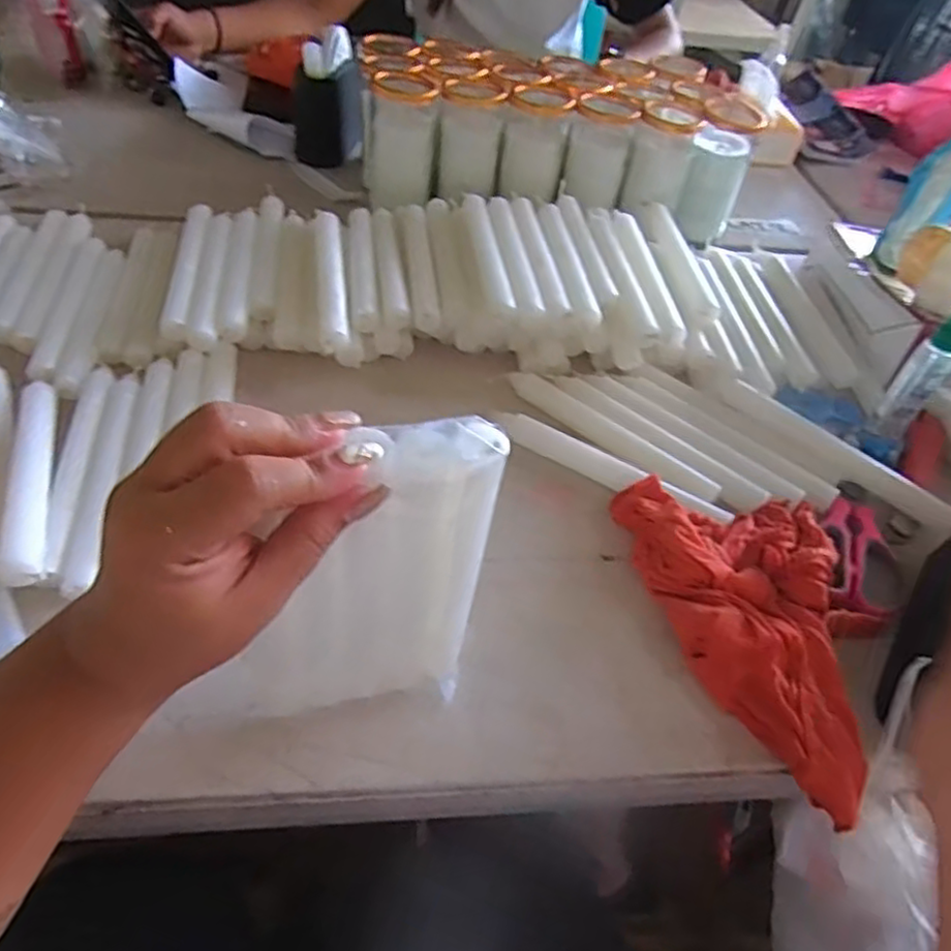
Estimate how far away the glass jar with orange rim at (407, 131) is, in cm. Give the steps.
Edges: (401, 71), (395, 208)
Real size ~ 14.9 cm
Apparent size = sqrt((401 - 395)**2 + (208 - 71)**2) = 137 px
Focal length ~ 690 px
Depth = focal length * real size / apparent size = 690 * 14.9 / 137 = 75.0 cm
